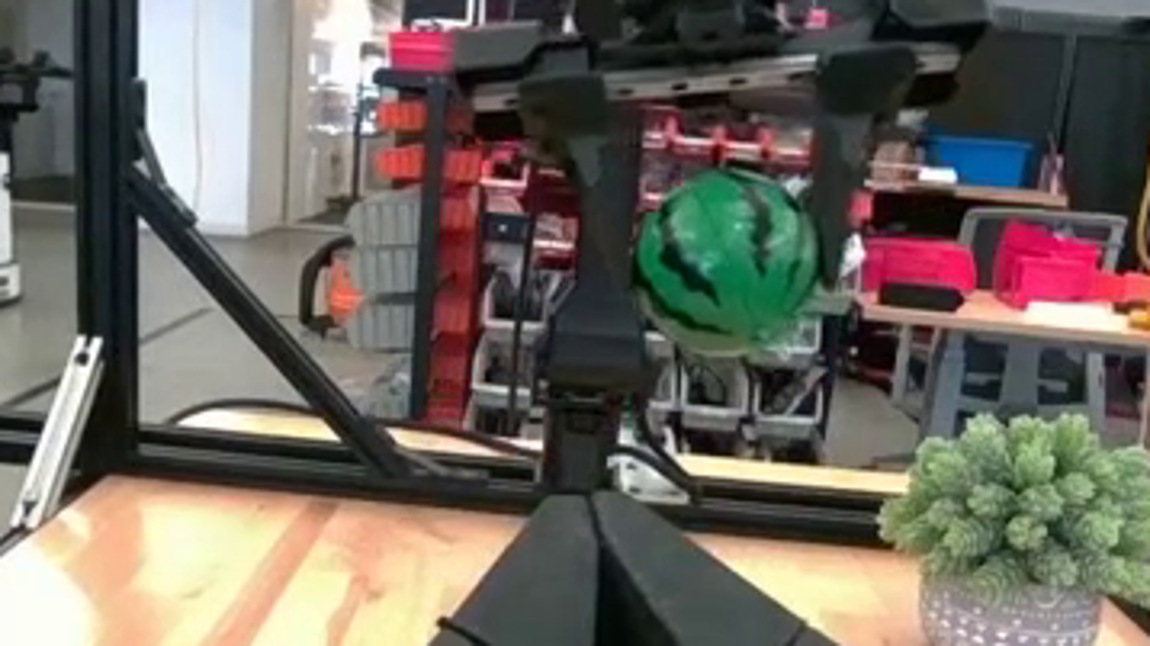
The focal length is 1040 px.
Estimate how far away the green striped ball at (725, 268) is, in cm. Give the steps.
Real span ~ 5.8 cm
Endpoints: (725, 171), (725, 355)
Apparent span = 355 - 171 = 184 px
Distance = focal length * real span / apparent span = 1040 * 5.8 / 184 = 32.8 cm
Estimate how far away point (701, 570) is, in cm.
8.3
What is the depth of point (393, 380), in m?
2.99
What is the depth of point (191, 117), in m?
5.15
